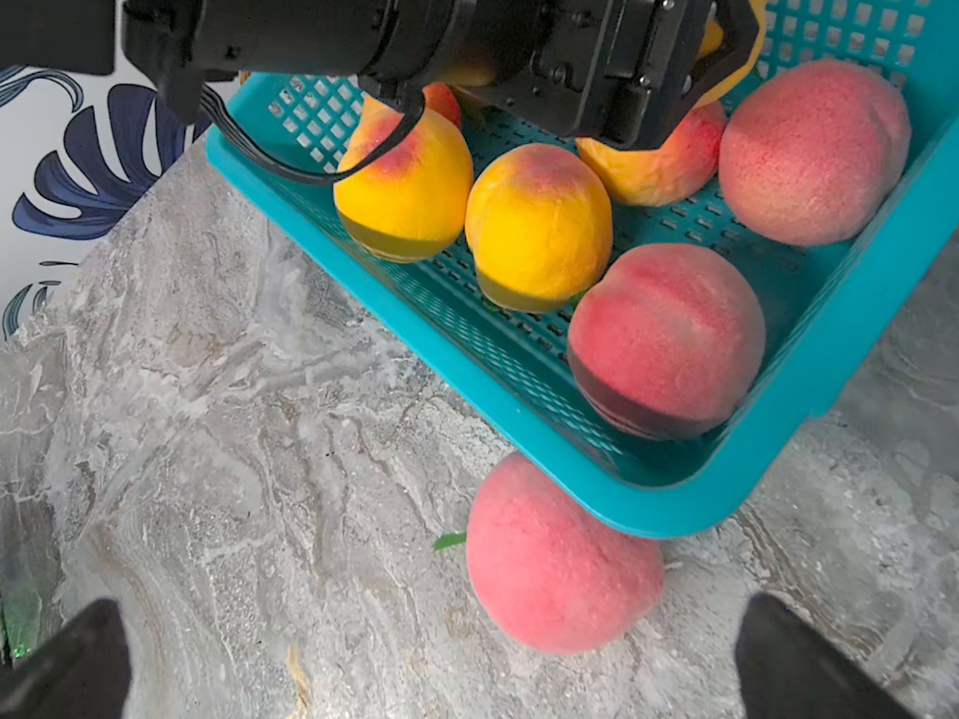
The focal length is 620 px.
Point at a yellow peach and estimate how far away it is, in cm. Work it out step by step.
Location: (536, 206)
Edge pixels: (465, 227), (611, 227)
Span in the image = 611 - 465 = 146 px
Actual span: about 7.1 cm
Depth = focal length * actual span / span in the image = 620 * 7.1 / 146 = 30.2 cm
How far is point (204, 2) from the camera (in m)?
0.159
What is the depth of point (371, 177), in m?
0.319
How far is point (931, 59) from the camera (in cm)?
27.1
